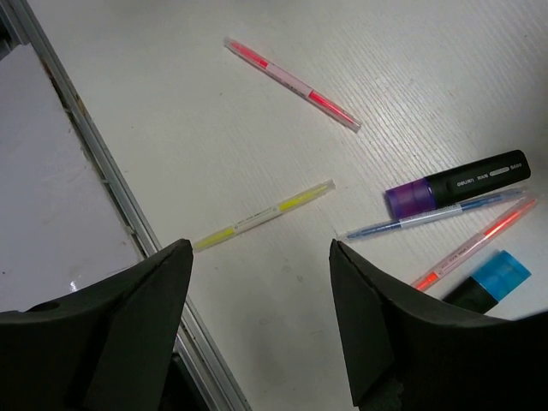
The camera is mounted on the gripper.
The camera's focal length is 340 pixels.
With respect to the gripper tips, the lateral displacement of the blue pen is 191 millimetres to the right.
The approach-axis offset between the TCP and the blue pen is 94 millimetres.
